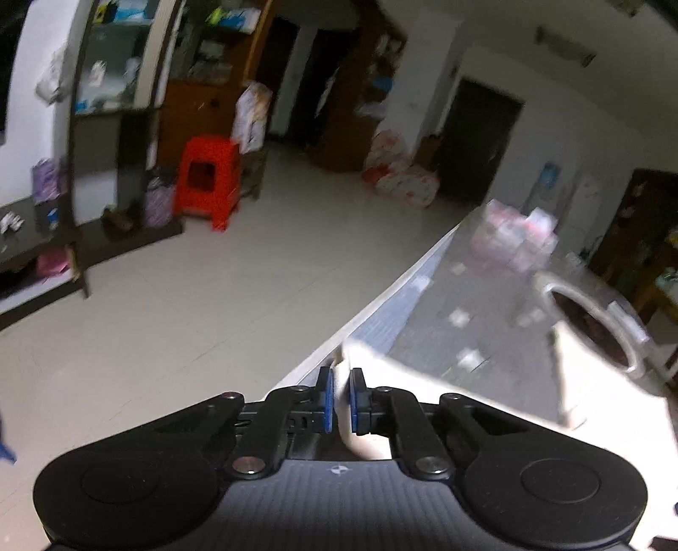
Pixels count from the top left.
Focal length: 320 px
The distance between the camera and the red stool at (208, 182) comes out to 161 cm.
Between the surface at (564, 369) and the surface at (371, 57), the more distant from the lens is the surface at (371, 57).
As for the surface at (222, 115) and the surface at (290, 131), the farther away is the surface at (290, 131).
In this photo, of the surface at (456, 147) and the surface at (205, 513), the one closer to the camera is the surface at (205, 513).
The surface at (285, 92) is at a depth of 408 cm.
